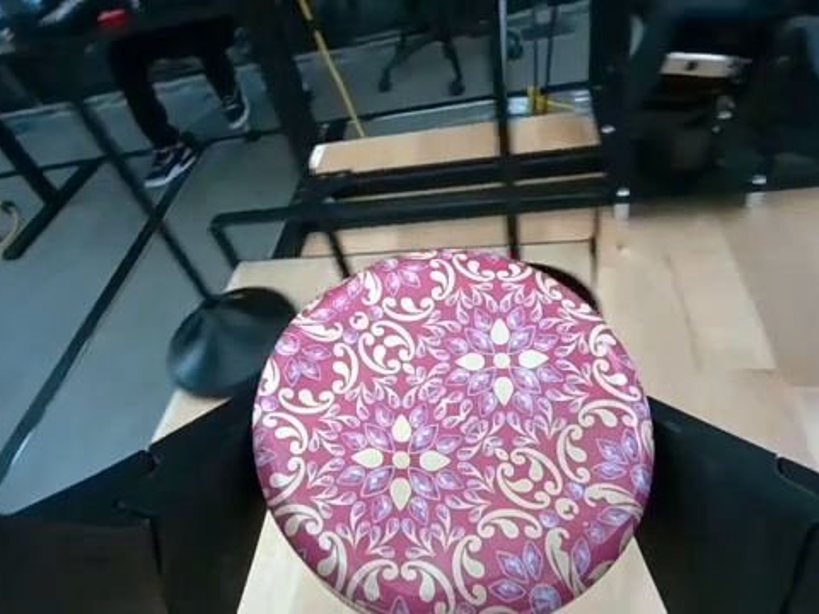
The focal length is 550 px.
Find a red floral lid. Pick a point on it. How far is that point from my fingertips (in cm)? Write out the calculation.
Where the fingertips would meet: pixel (440, 409), depth ≈ 11.0 cm
Red floral lid: pixel (454, 425), depth ≈ 8.5 cm
Forward = object depth − fingertip depth = 8.5 − 11.0 = -2.5 cm
Right of the fingertips ≈ 0.0 cm
Down from the fingertips ≈ -0.2 cm
Total distance = √(forward² + right² + down²) = √((-2.5)² + 0.0² + (-0.2)²) = 2.5 cm
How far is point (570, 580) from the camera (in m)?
0.08
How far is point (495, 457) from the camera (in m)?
0.08
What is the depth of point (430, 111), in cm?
244.9
